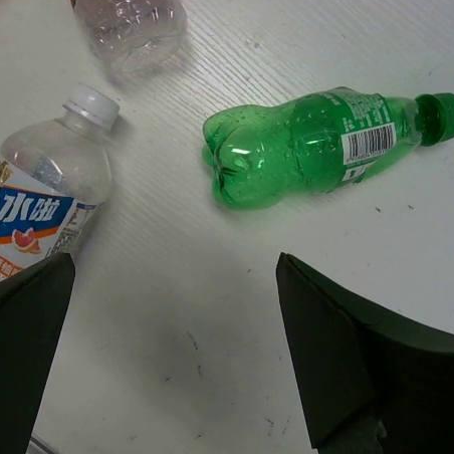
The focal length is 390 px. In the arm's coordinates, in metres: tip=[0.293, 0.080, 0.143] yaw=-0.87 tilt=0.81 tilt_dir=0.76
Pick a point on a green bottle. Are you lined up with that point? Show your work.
Green bottle: at (323, 142)
Spot straight below the gripper: (195, 228)
Error right in the picture ≈ 0.072 m
Error up in the picture ≈ 0.054 m
Picture right, in the arm's axes = (cos(yaw), sin(yaw)) = (cos(-0.87), sin(-0.87)) = (0.645, -0.764)
Picture up, in the arm's axes = (-sin(yaw), cos(yaw)) = (0.764, 0.645)
Move = error right * picture right + error up * picture up = 0.072 * (0.645, -0.764) + 0.054 * (0.764, 0.645) = (0.088, -0.020) m
New position = tip + move = (0.293, 0.080) + (0.088, -0.020) = (0.381, 0.060) m
Length of the move = sqrt(0.088^2 + (-0.020)^2) = 0.090 m
Lined up (within 0.02 m)? 0.090 >= 0.02, so no
